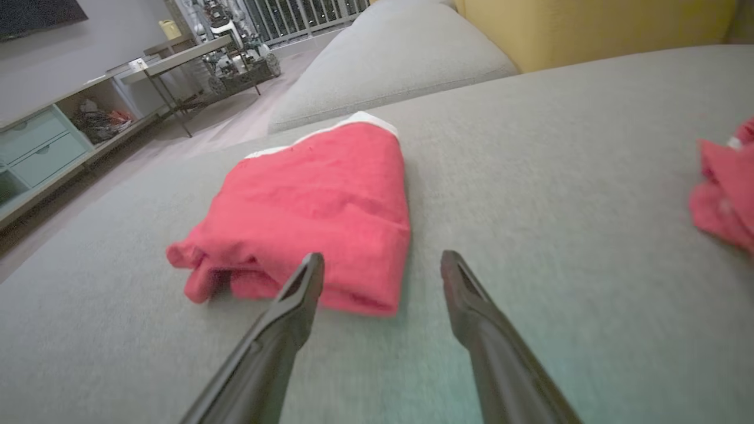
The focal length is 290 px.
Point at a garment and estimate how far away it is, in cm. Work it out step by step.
Location: (310, 198)
Endpoints: (211, 202), (408, 216)
Span in pixels = sqrt((408 - 211)**2 + (216 - 202)**2) = 197 px
Physical span ~ 13.4 cm
Distance = focal length * physical span / span in pixels = 290 * 13.4 / 197 = 19.7 cm
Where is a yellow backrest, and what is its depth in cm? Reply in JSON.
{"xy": [551, 33], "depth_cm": 48.2}
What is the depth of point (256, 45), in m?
2.689
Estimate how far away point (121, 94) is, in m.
2.062
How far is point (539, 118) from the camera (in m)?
0.268
